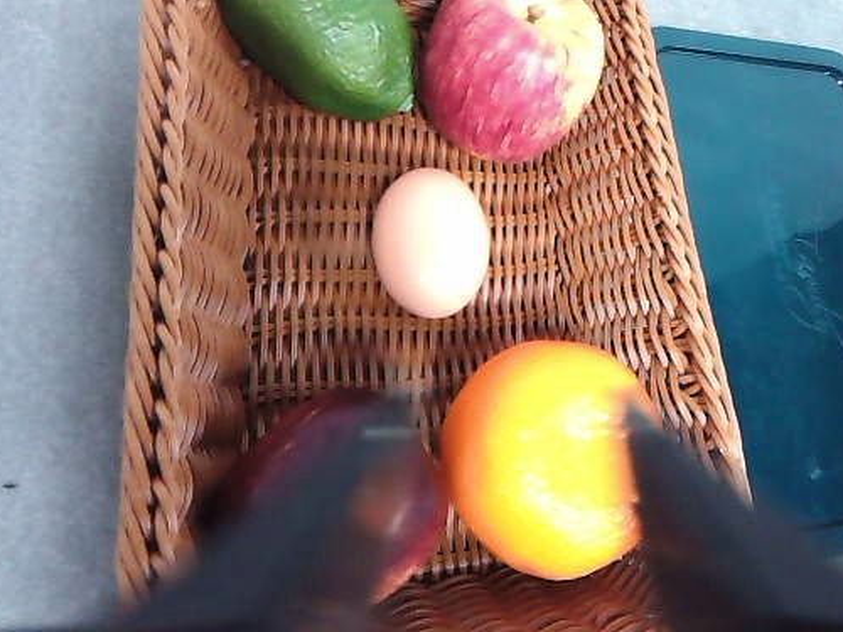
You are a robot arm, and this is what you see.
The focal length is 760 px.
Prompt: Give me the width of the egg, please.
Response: Just about 4.3 centimetres.

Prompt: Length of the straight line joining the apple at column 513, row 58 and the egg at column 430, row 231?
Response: About 7.0 centimetres apart.

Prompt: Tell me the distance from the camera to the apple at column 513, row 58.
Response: It's roughly 28.1 centimetres from the lens.

